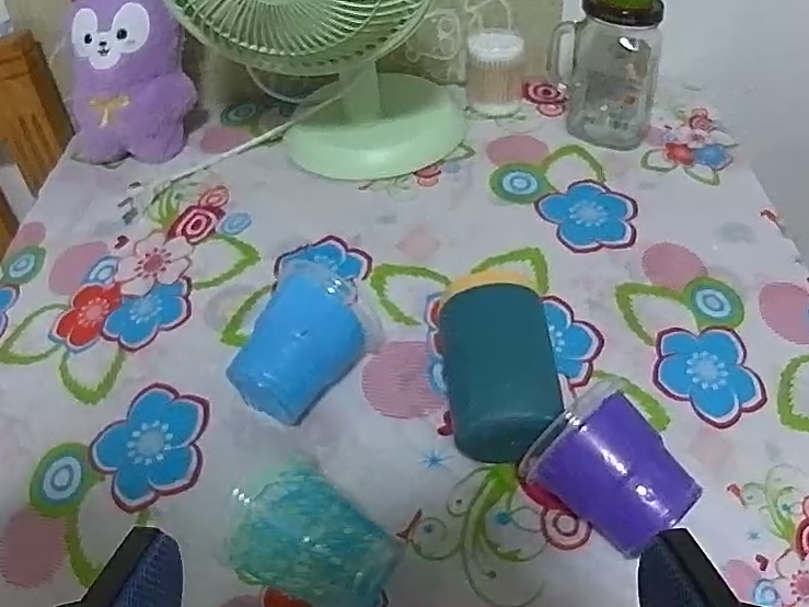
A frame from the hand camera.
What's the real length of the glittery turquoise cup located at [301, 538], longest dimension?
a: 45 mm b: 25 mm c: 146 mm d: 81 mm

d

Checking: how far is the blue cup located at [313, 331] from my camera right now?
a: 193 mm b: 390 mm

b

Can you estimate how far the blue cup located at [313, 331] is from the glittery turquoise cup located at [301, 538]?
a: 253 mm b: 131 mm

b

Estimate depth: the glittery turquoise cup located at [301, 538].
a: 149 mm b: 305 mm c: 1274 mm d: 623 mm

b

